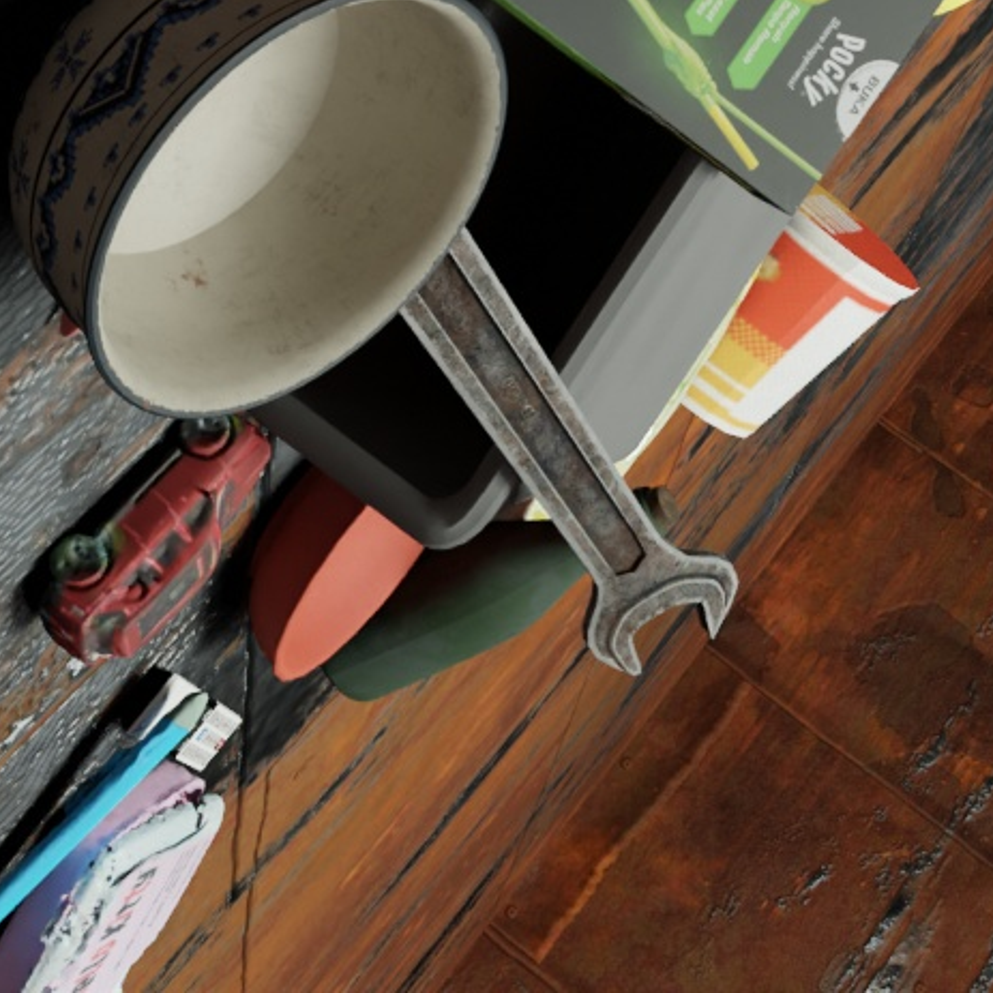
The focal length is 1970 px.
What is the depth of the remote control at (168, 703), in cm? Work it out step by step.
Edge pixels: (181, 674), (127, 744)
Physical span across the view ≈ 3.6 cm
Span in the image = √((181 - 127)² + (744 - 674)²) = 88 px
Depth = focal length · physical span / span in the image = 1970 · 3.6 / 88 = 80.6 cm
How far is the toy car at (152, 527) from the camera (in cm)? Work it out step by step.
Edge pixels: (54, 642), (268, 437)
Physical span across the view ≈ 9.4 cm
Span in the image = √((268 - 54)² + (642 - 437)²) = 296 px
Depth = focal length · physical span / span in the image = 1970 · 9.4 / 296 = 62.6 cm
